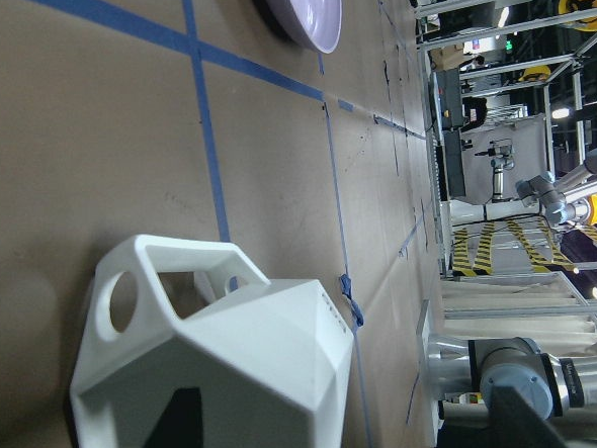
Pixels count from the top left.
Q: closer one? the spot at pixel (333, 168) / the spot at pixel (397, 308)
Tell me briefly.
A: Pretty sure it's the spot at pixel (333, 168).
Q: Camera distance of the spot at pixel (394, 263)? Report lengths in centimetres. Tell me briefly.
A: 78.1 cm from the camera.
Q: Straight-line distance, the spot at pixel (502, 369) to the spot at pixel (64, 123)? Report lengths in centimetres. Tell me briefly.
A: They're about 89.9 cm apart.
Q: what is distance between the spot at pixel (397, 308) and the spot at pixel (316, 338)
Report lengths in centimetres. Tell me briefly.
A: About 62.4 cm apart.
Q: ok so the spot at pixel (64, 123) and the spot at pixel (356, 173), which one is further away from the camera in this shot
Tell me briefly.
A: The spot at pixel (356, 173) is farther.
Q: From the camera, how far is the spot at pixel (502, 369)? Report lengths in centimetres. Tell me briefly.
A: It's roughly 86.5 cm from the lens.
